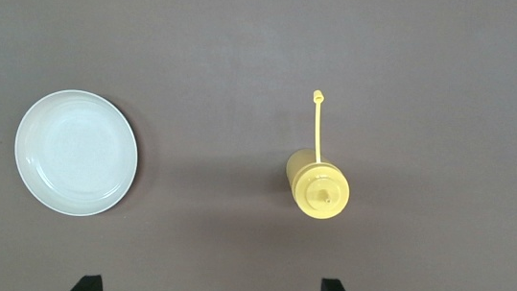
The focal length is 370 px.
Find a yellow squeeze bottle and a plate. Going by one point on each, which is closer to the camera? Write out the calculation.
Yellow squeeze bottle: pixel (320, 189), depth: about 41.1 cm
Plate: pixel (76, 145), depth: about 59.4 cm
Comparison: 41.1 < 59.4
Closer to the camera: yellow squeeze bottle
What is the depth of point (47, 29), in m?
0.58
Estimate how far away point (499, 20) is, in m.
0.54
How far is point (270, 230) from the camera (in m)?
0.60
